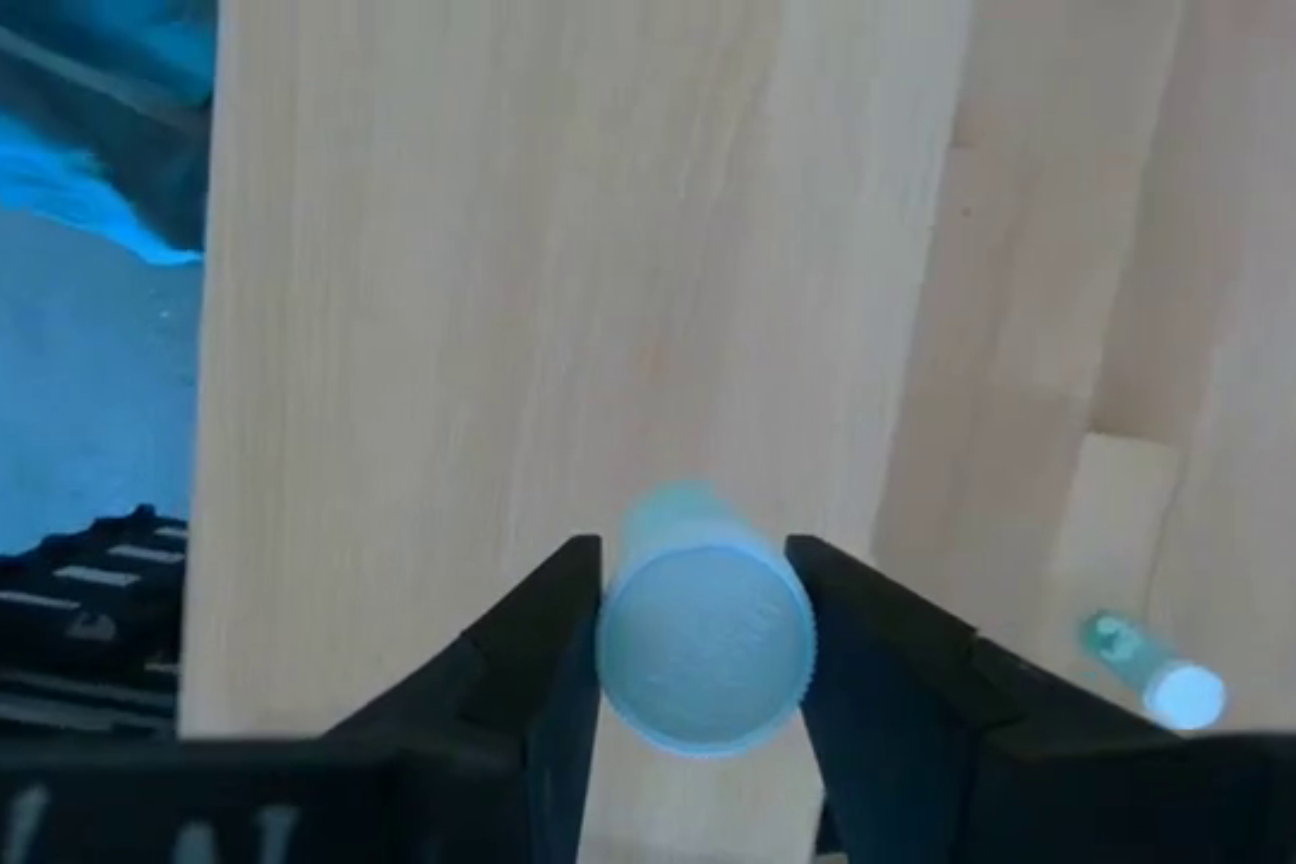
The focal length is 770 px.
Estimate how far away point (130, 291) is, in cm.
123.2
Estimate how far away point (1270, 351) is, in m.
0.331
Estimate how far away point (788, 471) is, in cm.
20.6
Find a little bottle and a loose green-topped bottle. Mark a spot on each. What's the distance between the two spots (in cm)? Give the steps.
Little bottle: at (704, 637), depth ≈ 8.2 cm
Loose green-topped bottle: at (1148, 678), depth ≈ 32.2 cm
Gap in the image plane ≈ 22.7 cm
Depth gap = 32.2 − 8.2 = 24.0 cm
Distance = √(gap in the image plane² + depth gap²) = √(22.7² + 24.0²) = 33.0 cm
